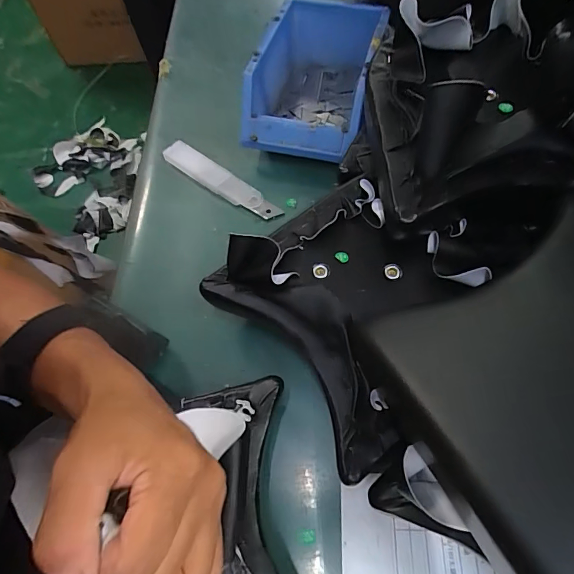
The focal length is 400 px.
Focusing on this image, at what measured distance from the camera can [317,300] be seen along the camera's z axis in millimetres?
270

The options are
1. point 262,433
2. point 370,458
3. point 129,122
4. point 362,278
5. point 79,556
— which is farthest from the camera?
point 129,122

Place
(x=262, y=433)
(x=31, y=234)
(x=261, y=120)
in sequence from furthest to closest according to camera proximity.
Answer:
(x=31, y=234)
(x=261, y=120)
(x=262, y=433)

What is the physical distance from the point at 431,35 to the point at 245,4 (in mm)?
402

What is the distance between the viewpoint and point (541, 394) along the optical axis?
20.5 cm

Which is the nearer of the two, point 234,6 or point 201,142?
point 201,142

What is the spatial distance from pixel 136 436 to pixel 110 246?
1.244 metres

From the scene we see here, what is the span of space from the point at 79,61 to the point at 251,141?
166.8 cm

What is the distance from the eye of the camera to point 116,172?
4.695 feet

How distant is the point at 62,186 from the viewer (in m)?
1.436

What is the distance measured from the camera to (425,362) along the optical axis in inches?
8.77

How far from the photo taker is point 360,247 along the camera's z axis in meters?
0.308

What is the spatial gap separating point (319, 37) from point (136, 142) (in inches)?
45.82

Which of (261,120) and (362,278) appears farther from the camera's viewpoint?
(261,120)

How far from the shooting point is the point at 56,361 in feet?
0.815

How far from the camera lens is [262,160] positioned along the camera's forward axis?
427mm

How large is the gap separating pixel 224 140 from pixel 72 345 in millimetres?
285

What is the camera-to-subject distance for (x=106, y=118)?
1561mm

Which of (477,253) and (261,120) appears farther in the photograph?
(261,120)

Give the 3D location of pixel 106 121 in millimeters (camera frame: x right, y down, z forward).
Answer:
(-667, -617, 1552)

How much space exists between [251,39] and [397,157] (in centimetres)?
37.1

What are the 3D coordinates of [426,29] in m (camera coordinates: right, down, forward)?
(0.104, -0.192, 0.294)

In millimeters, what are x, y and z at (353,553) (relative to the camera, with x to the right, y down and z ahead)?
(44, 176, 265)
